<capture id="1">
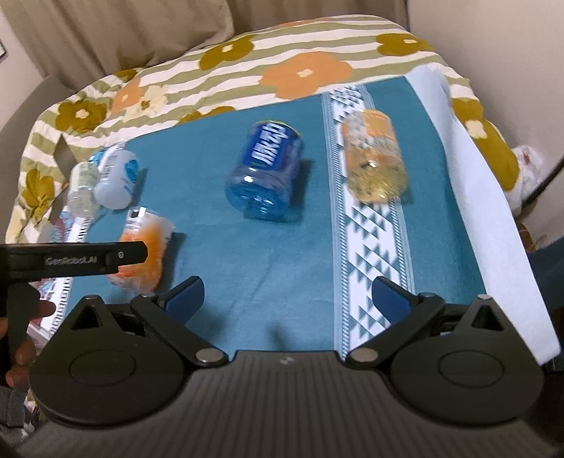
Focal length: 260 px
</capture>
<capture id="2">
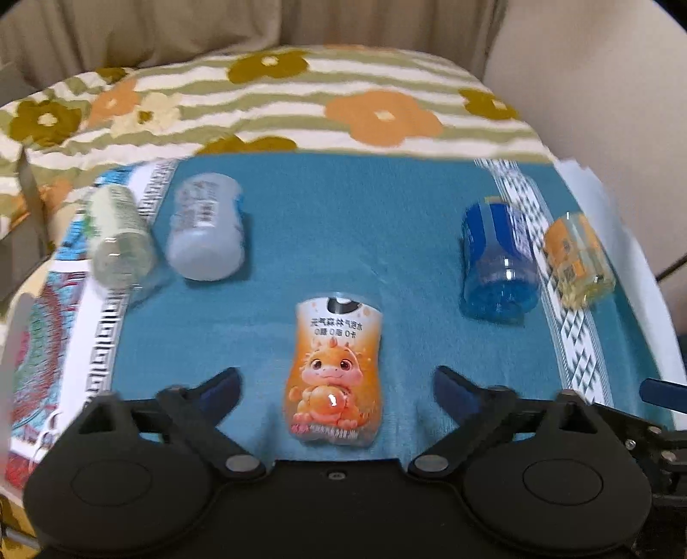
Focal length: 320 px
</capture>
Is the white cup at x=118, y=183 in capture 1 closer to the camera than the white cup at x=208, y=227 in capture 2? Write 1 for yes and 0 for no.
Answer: 0
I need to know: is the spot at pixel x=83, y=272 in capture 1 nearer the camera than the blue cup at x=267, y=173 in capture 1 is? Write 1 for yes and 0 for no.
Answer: 1
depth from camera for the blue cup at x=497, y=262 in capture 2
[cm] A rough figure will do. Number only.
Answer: 22
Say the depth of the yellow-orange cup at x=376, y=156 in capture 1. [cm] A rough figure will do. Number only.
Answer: 22
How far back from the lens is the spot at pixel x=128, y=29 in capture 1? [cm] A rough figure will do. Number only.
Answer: 103
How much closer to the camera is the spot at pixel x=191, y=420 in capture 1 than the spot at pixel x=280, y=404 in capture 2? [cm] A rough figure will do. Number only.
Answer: 18
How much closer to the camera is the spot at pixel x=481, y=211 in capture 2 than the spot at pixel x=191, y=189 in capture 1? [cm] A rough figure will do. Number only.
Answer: 9
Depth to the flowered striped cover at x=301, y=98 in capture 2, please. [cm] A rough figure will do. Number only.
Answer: 73
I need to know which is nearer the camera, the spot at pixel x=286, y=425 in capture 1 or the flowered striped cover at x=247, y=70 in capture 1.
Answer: spot at pixel x=286, y=425 in capture 1
